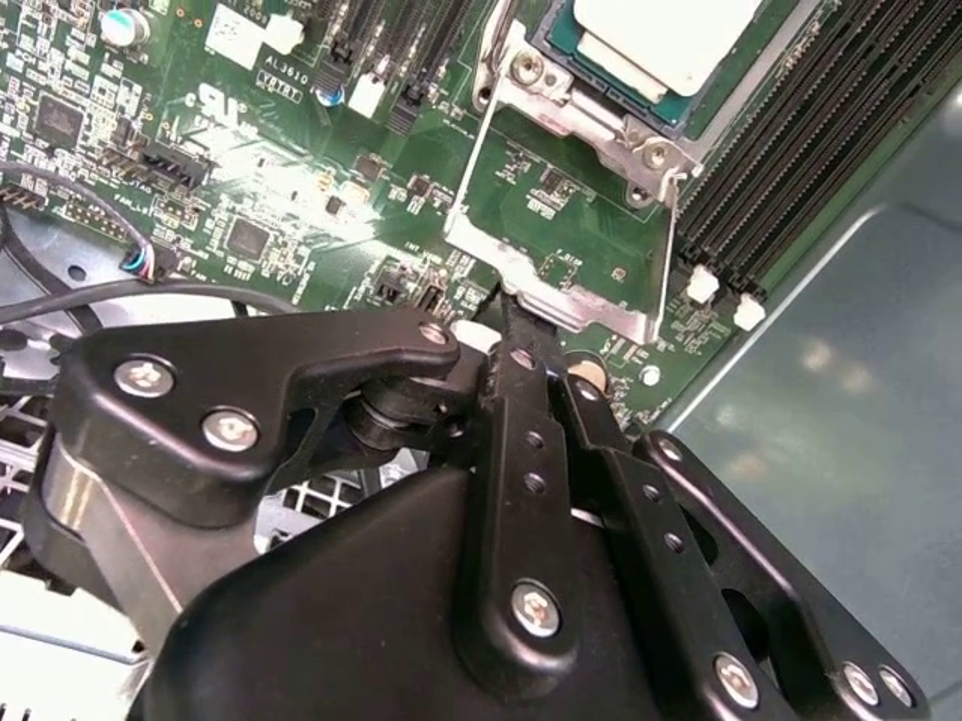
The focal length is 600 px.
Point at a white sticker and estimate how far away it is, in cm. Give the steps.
Location: (235, 36)
Edge pixels: (210, 24), (259, 49)
Size in pixels = √((259 - 210)² + (49 - 24)²) = 55 px
Actual size ≈ 1.4 cm
Depth = focal length × actual size / size in pixels = 600 × 1.4 / 55 = 15.3 cm
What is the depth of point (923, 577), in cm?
29.3
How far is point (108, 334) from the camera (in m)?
0.07
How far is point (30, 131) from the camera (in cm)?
16.8
